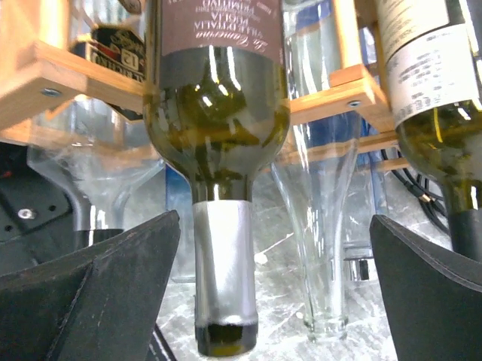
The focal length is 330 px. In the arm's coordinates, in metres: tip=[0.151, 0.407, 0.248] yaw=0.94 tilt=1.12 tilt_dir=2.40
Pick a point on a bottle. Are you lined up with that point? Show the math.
Bottle: at (452, 80)
Where the gripper would land if lowered vertically: (232, 243)
Gap right in the picture ≈ 0.097 m
Gap up in the picture ≈ 0.079 m
Picture right, in the arm's axes = (cos(yaw), sin(yaw)) = (cos(0.94), sin(0.94)) = (0.590, 0.808)
Picture up, in the arm's axes = (-sin(yaw), cos(yaw)) = (-0.808, 0.590)
Move = gap right · picture right + gap up · picture up = 0.097 · (0.590, 0.808) + 0.079 · (-0.808, 0.590) = (-0.007, 0.125) m
New position = tip + move = (0.151, 0.407) + (-0.007, 0.125) = (0.144, 0.532) m
Distance to move = √((-0.007)² + 0.125²) = 0.125 m
Lined up (within 0.02 m)? 0.125 ≥ 0.02, so no
